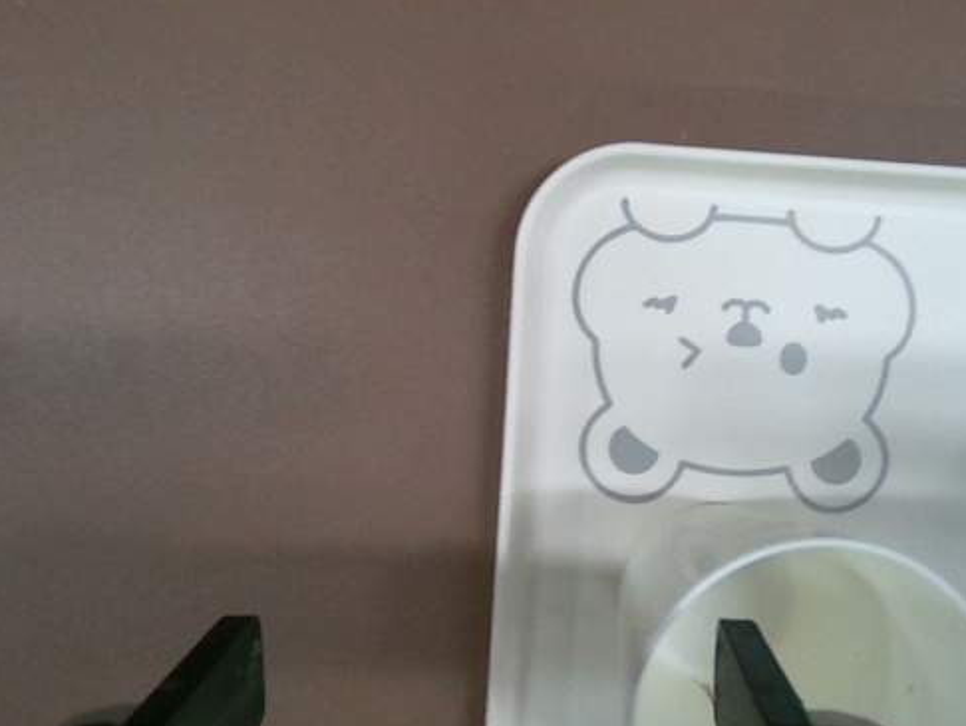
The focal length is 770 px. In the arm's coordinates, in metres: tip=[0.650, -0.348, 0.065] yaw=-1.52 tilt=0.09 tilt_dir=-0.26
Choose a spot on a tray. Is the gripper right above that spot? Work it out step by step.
Tray: at (895, 363)
Where the gripper would land: (496, 583)
Gap right in the picture ≈ 0.121 m
Gap up in the picture ≈ 0.063 m
Picture right, in the arm's axes = (cos(yaw), sin(yaw)) = (cos(-1.52), sin(-1.52)) = (0.051, -0.999)
Picture up, in the arm's axes = (-sin(yaw), cos(yaw)) = (0.999, 0.051)
Move = gap right × picture right + gap up × picture up = 0.121 × (0.051, -0.999) + 0.063 × (0.999, 0.051) = (0.069, -0.118) m
Goal = tip + move = (0.650, -0.348) + (0.069, -0.118) = (0.719, -0.466) m
Distance to move = √(0.069² + (-0.118)²) = 0.137 m
Lined up (within 0.02 m)? 0.137 ≥ 0.02, so no
